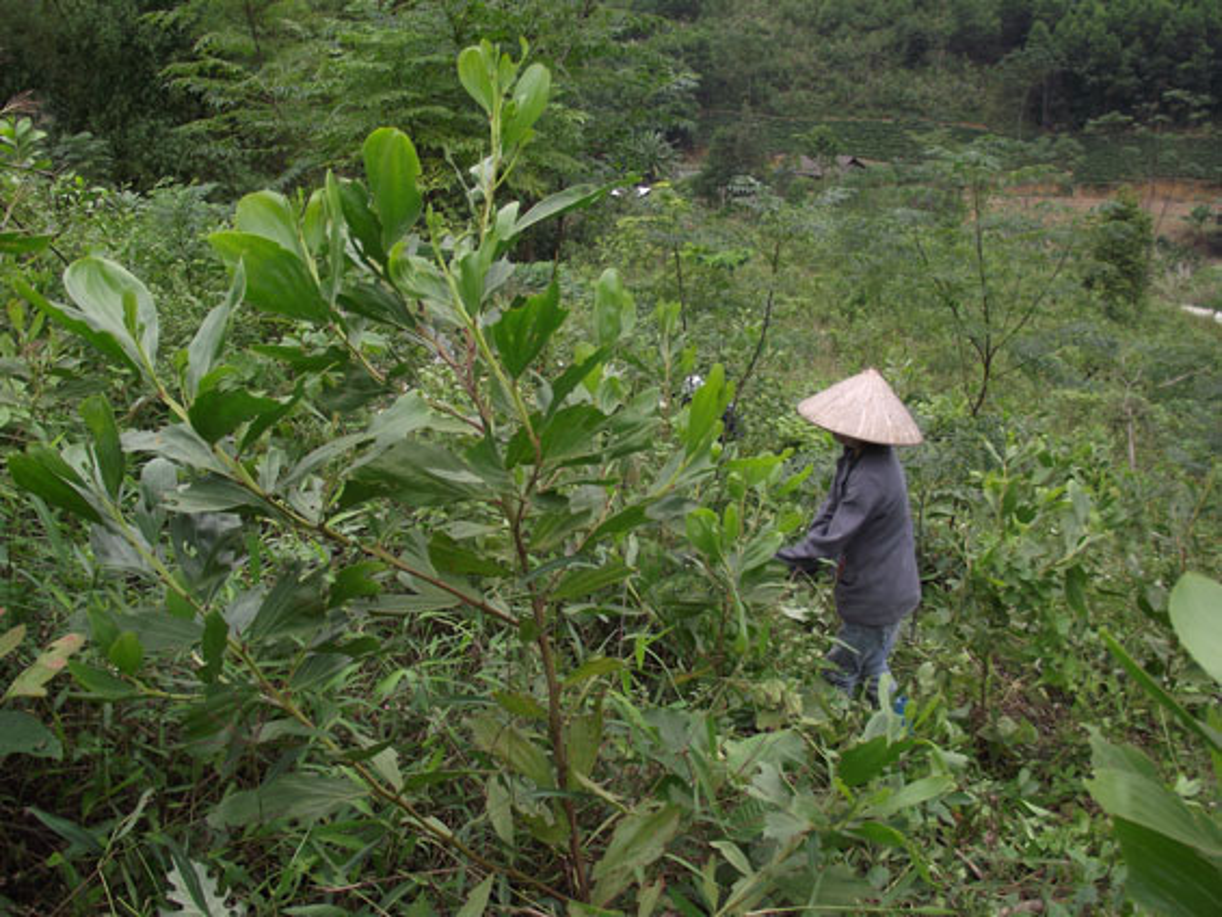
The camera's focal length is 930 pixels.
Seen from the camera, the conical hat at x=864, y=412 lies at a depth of 123 inches.
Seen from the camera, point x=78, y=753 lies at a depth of 69 inches.
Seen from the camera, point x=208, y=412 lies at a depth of 48 inches.
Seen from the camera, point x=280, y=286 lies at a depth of 50 inches.
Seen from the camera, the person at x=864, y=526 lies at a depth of 125 inches.
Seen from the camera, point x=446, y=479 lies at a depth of 51 inches.
